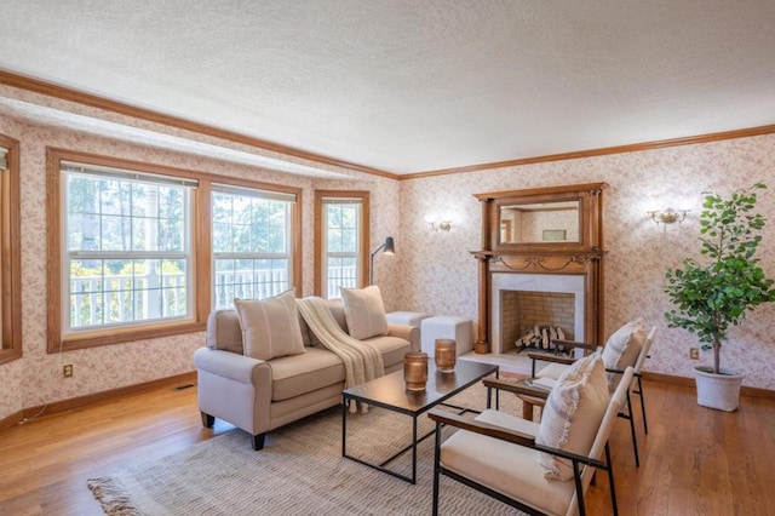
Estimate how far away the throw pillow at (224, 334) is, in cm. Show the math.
Opposite edges: (225, 309), (225, 351)
True size ≈ 31.3 cm
Apparent size = 351 - 309 = 42 px
Focal length ≈ 420 px
Distance from the camera = focal length * true size / apparent size = 420 * 31.3 / 42 = 313.0 cm
